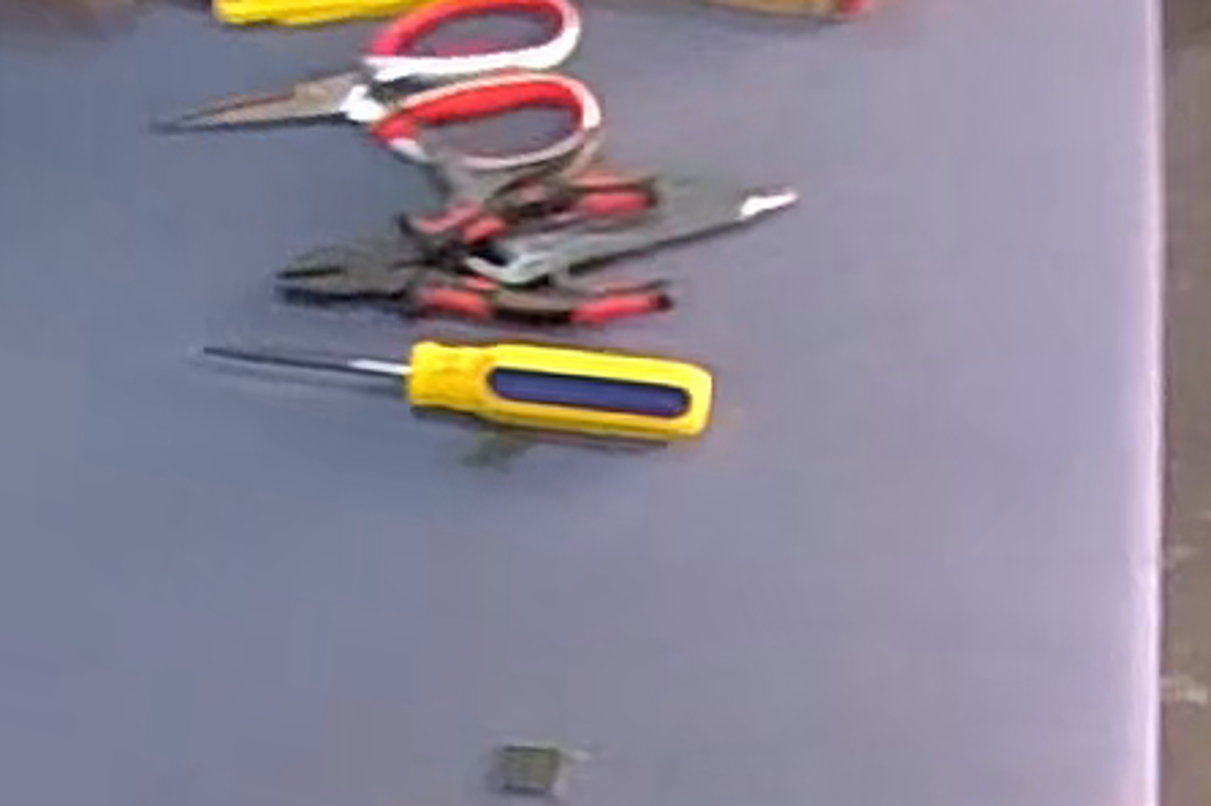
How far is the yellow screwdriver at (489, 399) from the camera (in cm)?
67.9
